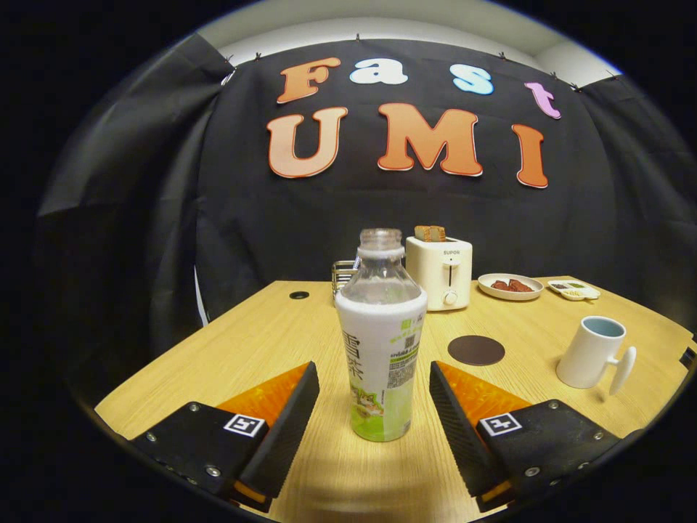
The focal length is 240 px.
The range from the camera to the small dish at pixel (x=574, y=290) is 43.1 cm.
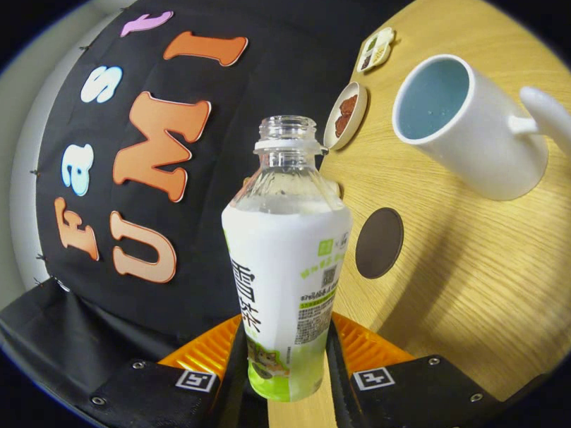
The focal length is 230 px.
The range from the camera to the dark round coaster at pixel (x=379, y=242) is 29.5 cm.
